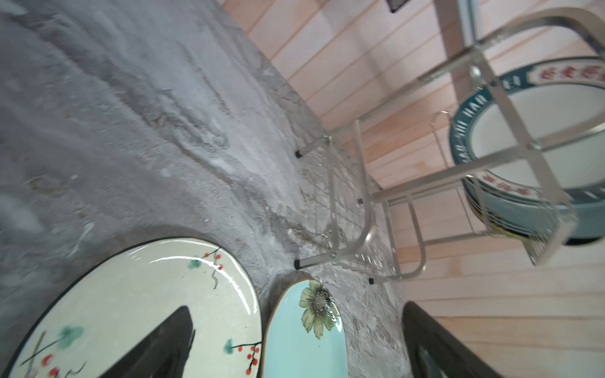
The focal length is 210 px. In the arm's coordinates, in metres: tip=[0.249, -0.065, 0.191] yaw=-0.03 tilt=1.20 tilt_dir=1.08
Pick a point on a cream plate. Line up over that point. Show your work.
Cream plate: at (169, 298)
Spot straight below the gripper: (156, 319)
Offset right in the image ≈ 0.006 m
Offset up in the image ≈ 0.016 m
Image right, in the arm's axes = (cos(yaw), sin(yaw)) = (cos(-0.03), sin(-0.03)) = (1.000, -0.030)
Image up, in the arm's axes = (-sin(yaw), cos(yaw)) = (0.030, 1.000)
Move = offset right × image right + offset up × image up = 0.006 × (1.000, -0.030) + 0.016 × (0.030, 1.000) = (0.006, 0.016) m
Goal = tip + move = (0.249, -0.065) + (0.006, 0.016) = (0.255, -0.049) m
Length of the move = √(0.006² + 0.016²) = 0.017 m
Lined up to begin with (within 0.02 m)? 0.017 < 0.02, so yes
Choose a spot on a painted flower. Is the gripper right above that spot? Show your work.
Painted flower: at (320, 314)
Spot straight below the gripper: (156, 319)
Offset right in the image ≈ 0.251 m
Offset up in the image ≈ 0.009 m
Image right, in the arm's axes = (cos(yaw), sin(yaw)) = (cos(-0.03), sin(-0.03)) = (1.000, -0.030)
Image up, in the arm's axes = (-sin(yaw), cos(yaw)) = (0.030, 1.000)
Move = offset right × image right + offset up × image up = 0.251 × (1.000, -0.030) + 0.009 × (0.030, 1.000) = (0.251, 0.001) m
Goal = tip + move = (0.249, -0.065) + (0.251, 0.001) = (0.500, -0.064) m
Length of the move = √(0.251² + 0.001²) = 0.251 m
Lined up (within 0.02 m)? 0.251 ≥ 0.02, so no
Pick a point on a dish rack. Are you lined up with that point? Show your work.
Dish rack: at (545, 239)
Spot straight below the gripper: (156, 319)
Offset right in the image ≈ 0.392 m
Offset up in the image ≈ 0.095 m
Image right, in the arm's axes = (cos(yaw), sin(yaw)) = (cos(-0.03), sin(-0.03)) = (1.000, -0.030)
Image up, in the arm's axes = (-sin(yaw), cos(yaw)) = (0.030, 1.000)
Move = offset right × image right + offset up × image up = 0.392 × (1.000, -0.030) + 0.095 × (0.030, 1.000) = (0.395, 0.083) m
Goal = tip + move = (0.249, -0.065) + (0.395, 0.083) = (0.644, 0.018) m
Length of the move = √(0.395² + 0.083²) = 0.404 m
Lined up (within 0.02 m)? 0.404 ≥ 0.02, so no
